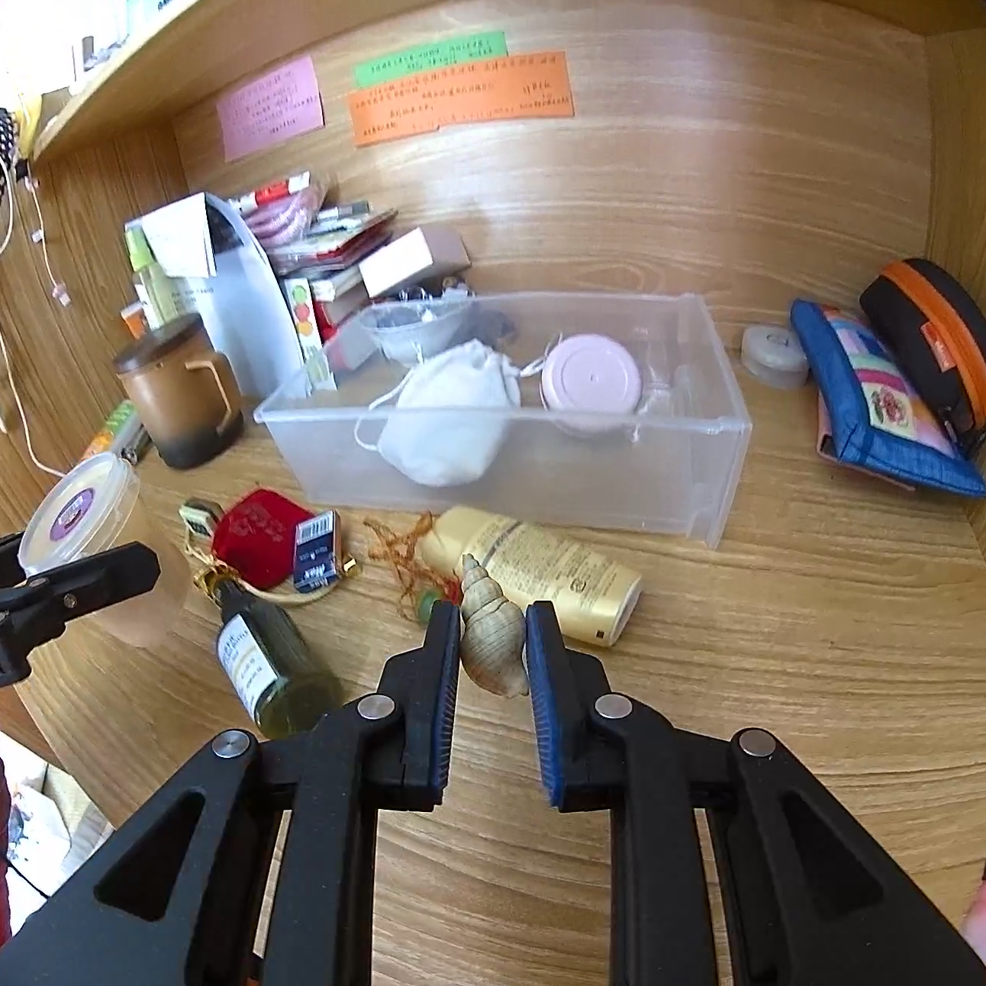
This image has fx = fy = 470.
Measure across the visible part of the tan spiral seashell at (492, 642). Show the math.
True size: about 3.2 cm
Opposite edges: (489, 575), (496, 694)
Size in pixels = sqrt((496 - 489)^2 + (694 - 575)^2) = 119 px
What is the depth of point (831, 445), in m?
0.25
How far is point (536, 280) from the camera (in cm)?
39.8
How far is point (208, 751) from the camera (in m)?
0.06
